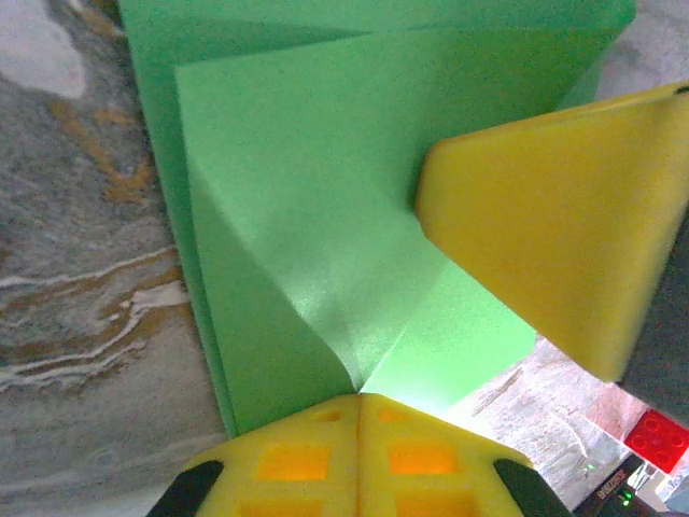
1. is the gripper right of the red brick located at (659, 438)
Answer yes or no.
no
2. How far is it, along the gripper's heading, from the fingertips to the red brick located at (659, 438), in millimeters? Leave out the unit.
156
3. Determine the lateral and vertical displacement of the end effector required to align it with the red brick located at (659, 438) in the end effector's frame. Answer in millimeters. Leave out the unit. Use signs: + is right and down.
226, 182
